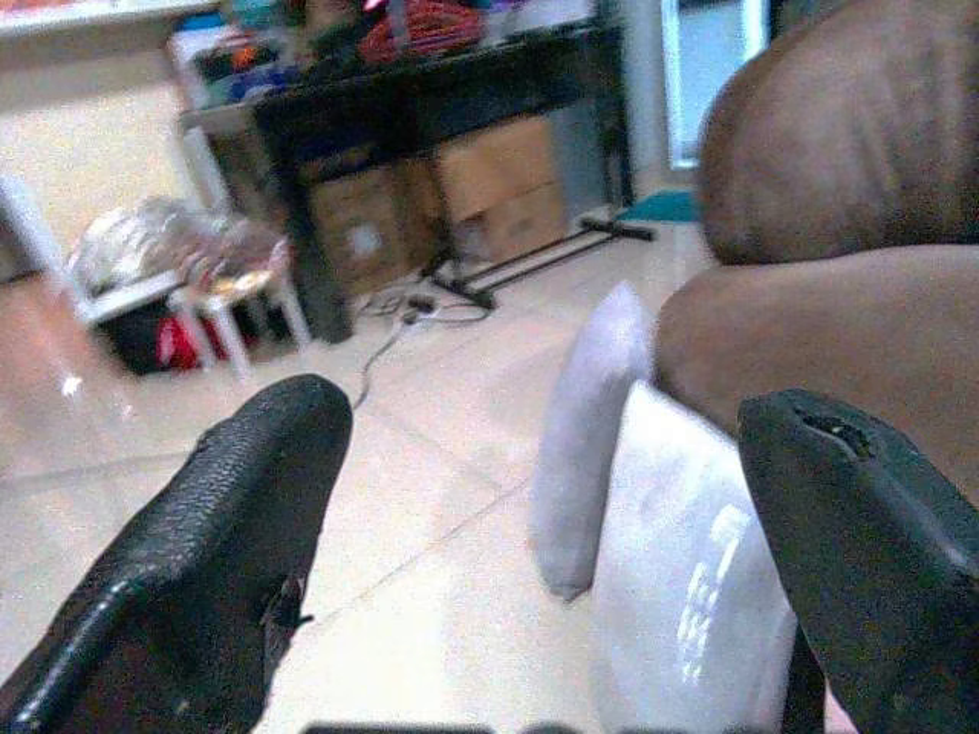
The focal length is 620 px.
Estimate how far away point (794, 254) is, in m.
0.826
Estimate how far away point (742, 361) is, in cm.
63.1
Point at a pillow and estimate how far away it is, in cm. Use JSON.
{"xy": [609, 358], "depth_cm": 72.1}
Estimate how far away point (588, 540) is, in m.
0.840
